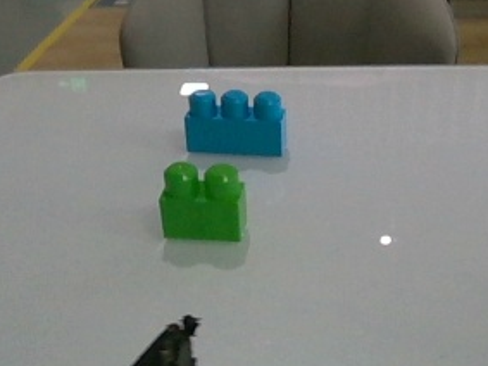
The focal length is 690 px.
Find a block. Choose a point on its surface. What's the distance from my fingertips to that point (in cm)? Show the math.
Where the fingertips would meet: at (349, 316), depth ≈ 10.2 cm
Block: at (231, 126), depth ≈ 66.5 cm
Ahead = object depth - fingertip depth = 66.5 - 10.2 = 56.3 cm
Right of the fingertips ≈ -6.3 cm
Down from the fingertips ≈ -6.4 cm
Total distance = sqrt(ahead^2 + right^2 + down^2) = sqrt(56.3^2 + (-6.3)^2 + (-6.4)^2) = 57.0 cm
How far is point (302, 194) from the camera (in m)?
0.622
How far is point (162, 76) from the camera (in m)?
0.880
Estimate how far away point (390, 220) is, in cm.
58.5
